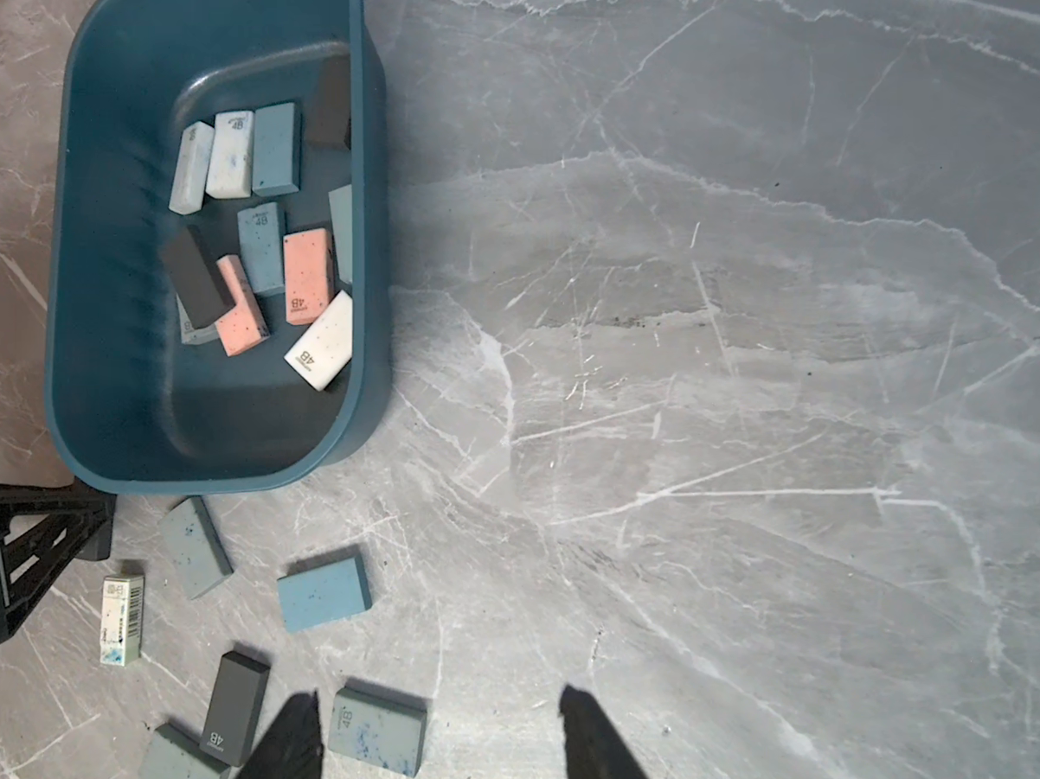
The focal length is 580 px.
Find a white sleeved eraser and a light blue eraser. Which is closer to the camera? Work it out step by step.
White sleeved eraser: pixel (196, 137), depth ≈ 32.6 cm
Light blue eraser: pixel (324, 595), depth ≈ 28.6 cm
Compare the depths: 28.6 < 32.6
Answer: light blue eraser
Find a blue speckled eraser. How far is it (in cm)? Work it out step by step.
Pixel: (375, 728)
Edge pixels: (367, 762), (387, 701)
Size in the image = sqrt((387 - 367)^2 + (762 - 701)^2) = 64 px
True size ≈ 2.8 cm
Distance = focal length * true size / size in the image = 580 * 2.8 / 64 = 25.4 cm
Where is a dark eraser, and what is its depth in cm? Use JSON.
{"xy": [243, 674], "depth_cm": 29.2}
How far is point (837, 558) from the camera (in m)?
0.24
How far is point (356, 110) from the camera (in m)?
0.25
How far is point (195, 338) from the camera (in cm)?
32.1
